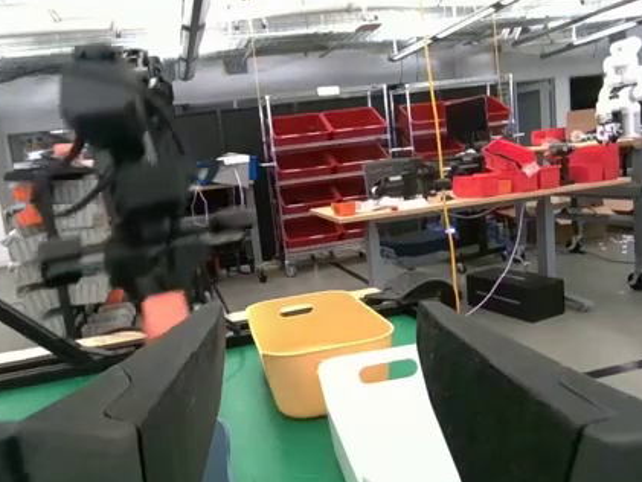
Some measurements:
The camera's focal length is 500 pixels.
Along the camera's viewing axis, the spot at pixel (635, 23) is 5.12 metres out.
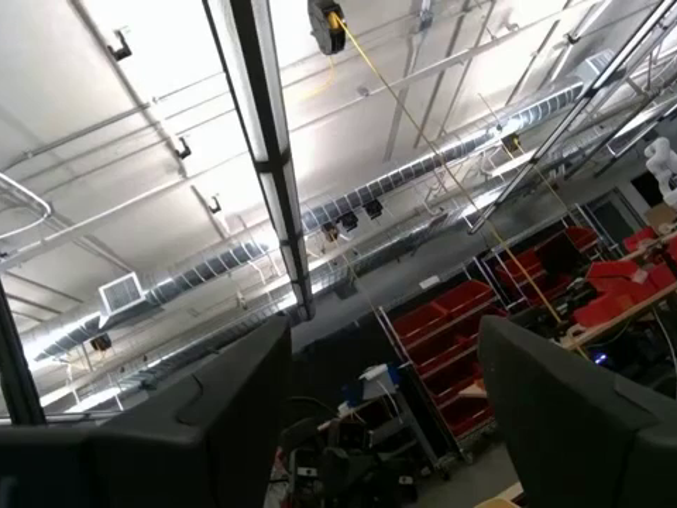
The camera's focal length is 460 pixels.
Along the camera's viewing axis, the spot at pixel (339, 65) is 2.84 metres out.
